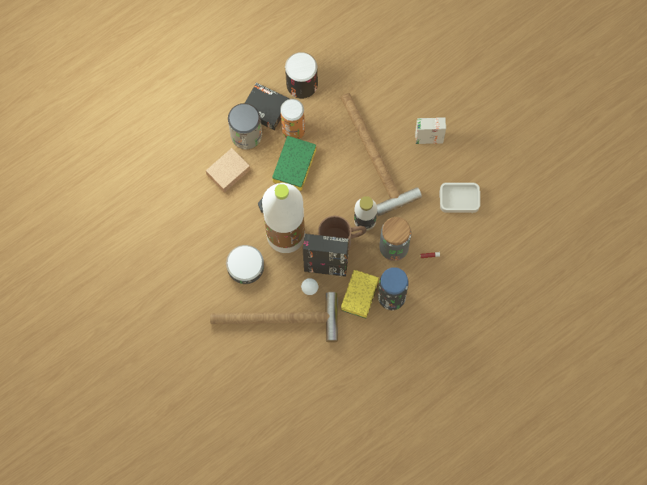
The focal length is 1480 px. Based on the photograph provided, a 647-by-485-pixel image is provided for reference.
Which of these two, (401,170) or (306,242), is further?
(401,170)

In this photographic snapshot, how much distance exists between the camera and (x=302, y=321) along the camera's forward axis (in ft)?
10.904

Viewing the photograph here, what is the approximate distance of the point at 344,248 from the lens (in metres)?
3.208

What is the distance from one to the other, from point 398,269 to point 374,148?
352 mm

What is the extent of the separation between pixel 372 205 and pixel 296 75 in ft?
1.191

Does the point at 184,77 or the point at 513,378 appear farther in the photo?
the point at 184,77

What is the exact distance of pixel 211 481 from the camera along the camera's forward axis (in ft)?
10.627

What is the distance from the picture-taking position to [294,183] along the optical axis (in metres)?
3.406

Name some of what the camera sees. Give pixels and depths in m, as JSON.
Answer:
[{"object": "bottle", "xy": [365, 212], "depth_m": 3.308}, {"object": "box", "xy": [430, 130], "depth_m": 3.387}]

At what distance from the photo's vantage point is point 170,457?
325.5 centimetres

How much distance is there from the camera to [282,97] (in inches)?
136.60

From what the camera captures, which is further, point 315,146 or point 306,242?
point 315,146

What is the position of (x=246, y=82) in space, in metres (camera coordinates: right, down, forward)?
(-0.183, -0.379, 3.516)

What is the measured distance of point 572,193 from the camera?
135.04 inches

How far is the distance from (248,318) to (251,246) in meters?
0.166

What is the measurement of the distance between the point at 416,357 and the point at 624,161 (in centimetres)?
68.0

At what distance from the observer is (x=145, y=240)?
3402 mm

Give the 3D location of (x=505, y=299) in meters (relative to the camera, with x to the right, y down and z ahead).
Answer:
(0.413, 0.129, 3.356)
